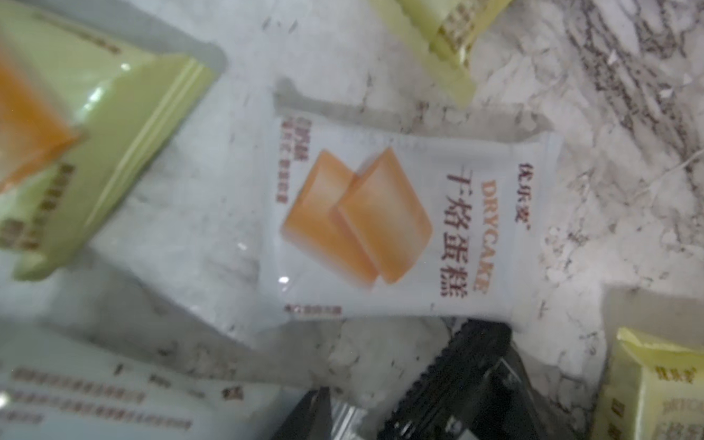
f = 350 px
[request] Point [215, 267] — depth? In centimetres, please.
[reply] ~9.3 centimetres
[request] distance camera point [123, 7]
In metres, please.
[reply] ~0.085 metres
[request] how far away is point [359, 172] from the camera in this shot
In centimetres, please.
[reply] ~7.7 centimetres
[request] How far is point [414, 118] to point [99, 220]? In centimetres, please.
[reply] ~7.3 centimetres
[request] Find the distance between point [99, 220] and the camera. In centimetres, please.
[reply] ~8.4 centimetres
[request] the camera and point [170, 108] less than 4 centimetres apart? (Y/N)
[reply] N
